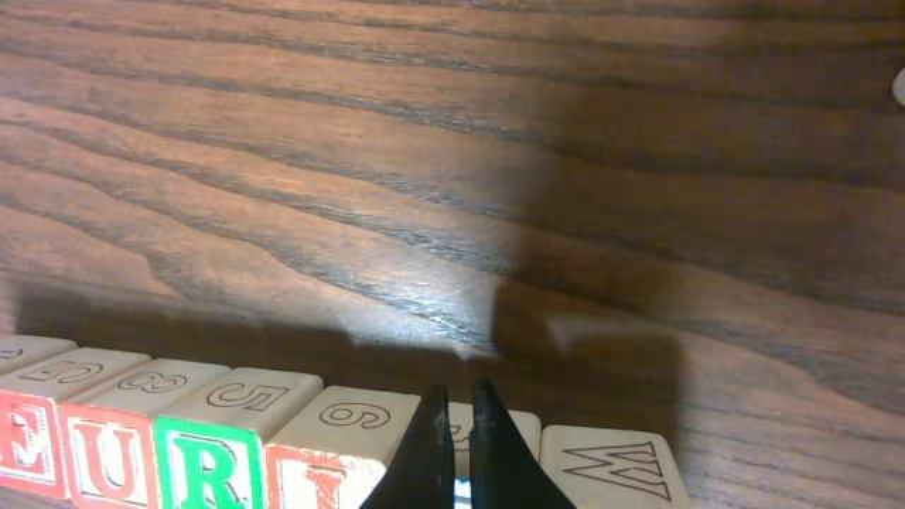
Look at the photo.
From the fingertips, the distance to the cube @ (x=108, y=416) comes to 8.6 cm.
